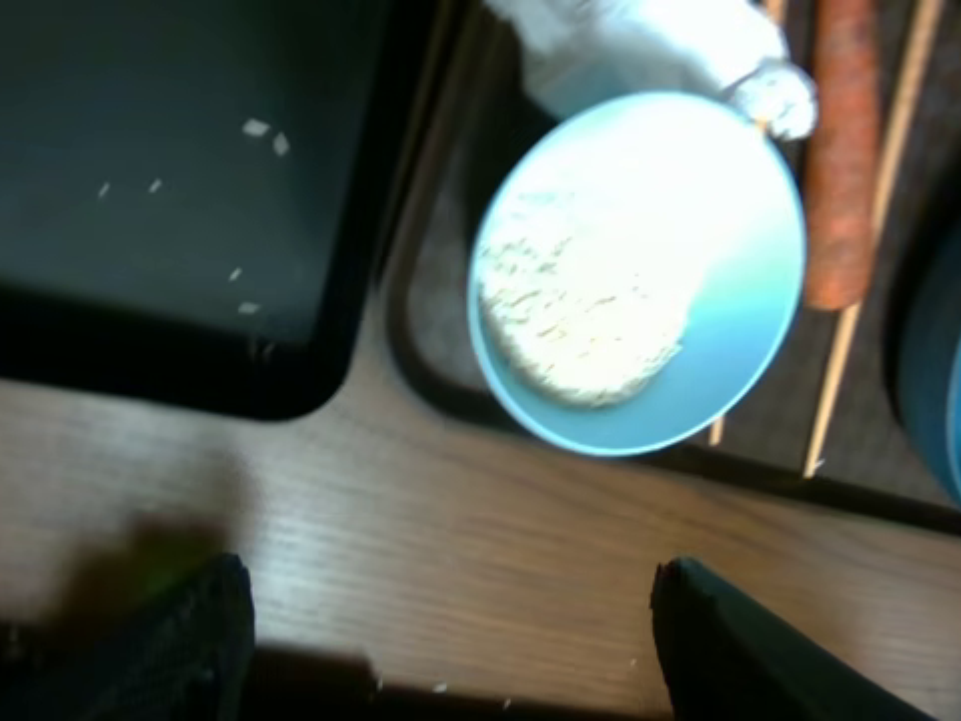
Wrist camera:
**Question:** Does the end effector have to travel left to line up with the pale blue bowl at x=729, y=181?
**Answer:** no

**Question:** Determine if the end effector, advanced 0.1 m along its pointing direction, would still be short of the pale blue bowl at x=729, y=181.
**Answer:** yes

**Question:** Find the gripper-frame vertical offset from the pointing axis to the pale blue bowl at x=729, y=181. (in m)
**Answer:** 0.030 m up

